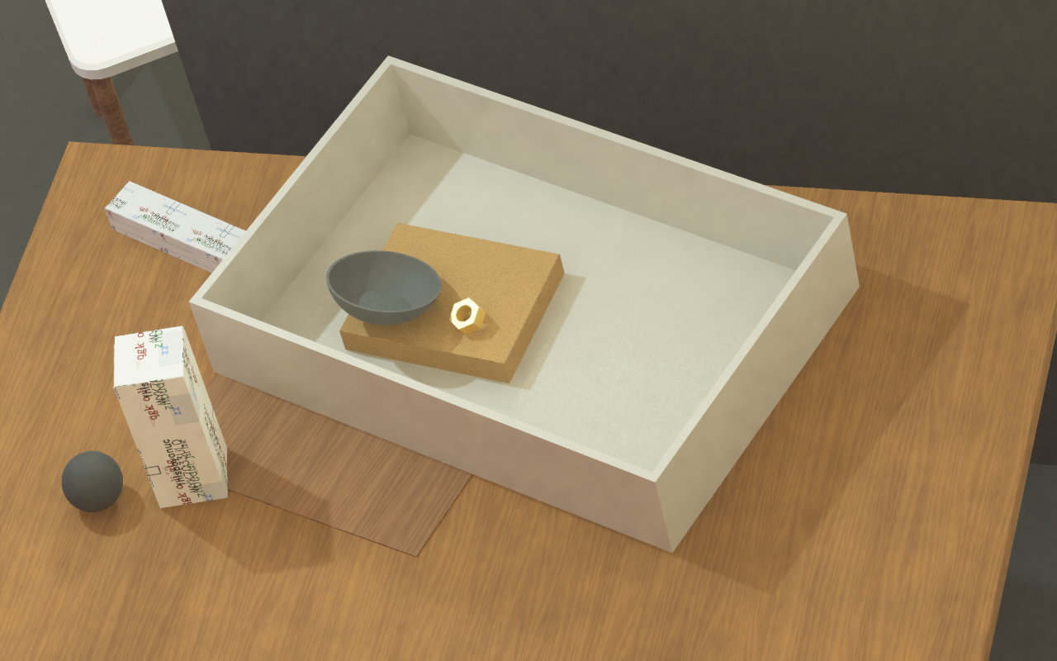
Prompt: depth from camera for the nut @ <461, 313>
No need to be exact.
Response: 467 centimetres

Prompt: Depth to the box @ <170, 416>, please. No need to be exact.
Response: 451 centimetres

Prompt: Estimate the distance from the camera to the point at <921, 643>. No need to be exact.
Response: 434 centimetres

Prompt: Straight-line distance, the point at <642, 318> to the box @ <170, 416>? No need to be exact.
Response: 54 centimetres

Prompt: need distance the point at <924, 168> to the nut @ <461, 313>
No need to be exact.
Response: 79 centimetres

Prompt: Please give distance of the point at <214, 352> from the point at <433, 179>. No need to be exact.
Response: 35 centimetres

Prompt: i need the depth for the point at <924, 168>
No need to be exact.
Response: 520 centimetres

